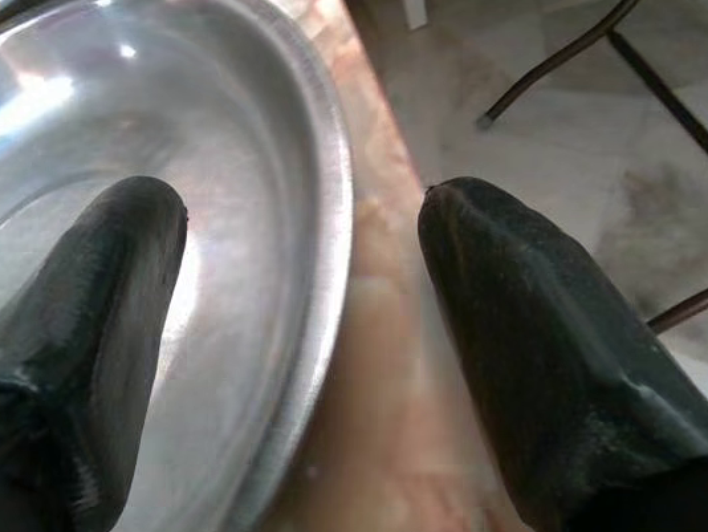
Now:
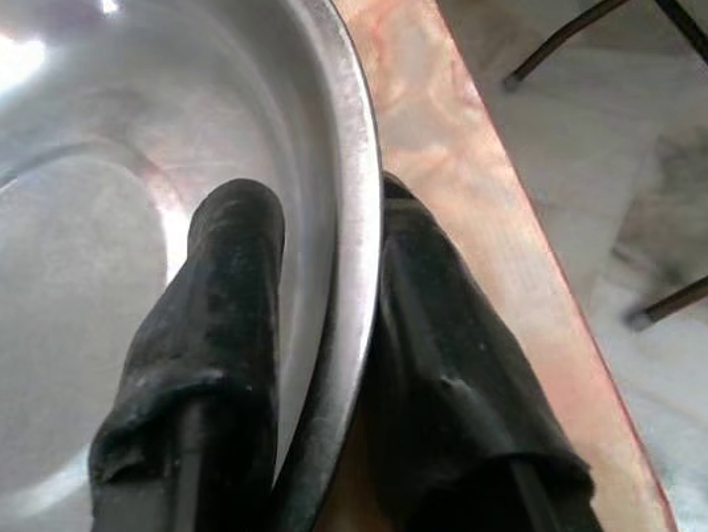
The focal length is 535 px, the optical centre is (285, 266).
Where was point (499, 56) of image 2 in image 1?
[472, 97]
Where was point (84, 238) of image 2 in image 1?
hidden
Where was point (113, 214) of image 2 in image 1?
hidden
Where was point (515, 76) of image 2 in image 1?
[487, 116]
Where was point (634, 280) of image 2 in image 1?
hidden
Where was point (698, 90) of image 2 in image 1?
[659, 129]
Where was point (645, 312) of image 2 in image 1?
hidden
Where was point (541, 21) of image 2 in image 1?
[511, 65]
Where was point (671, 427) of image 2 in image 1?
hidden
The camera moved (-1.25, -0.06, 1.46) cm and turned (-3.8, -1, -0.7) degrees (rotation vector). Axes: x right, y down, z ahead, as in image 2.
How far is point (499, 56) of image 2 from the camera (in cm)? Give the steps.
In image 1: (472, 97)
Lens distortion: small
Without the rotation = (472, 97) rotated by (3.8, 1, 0.7) degrees = (489, 58)
Shift in x = 489 − 499 = -10 px
Pixels from centre = 489 − 285 = 204 px
Depth = (focal length × move right − pixels from centre × move ahead) ÷ shift = (535 × (-1.25) − 204 × 1.46) ÷ (-10) = (-668.75 − 297.84) ÷ (-10) = -966.59 ÷ (-10) = 96.7 cm
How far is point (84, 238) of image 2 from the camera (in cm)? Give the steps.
In image 1: hidden, so can't triangulate
Depth ≈ 13.6 cm
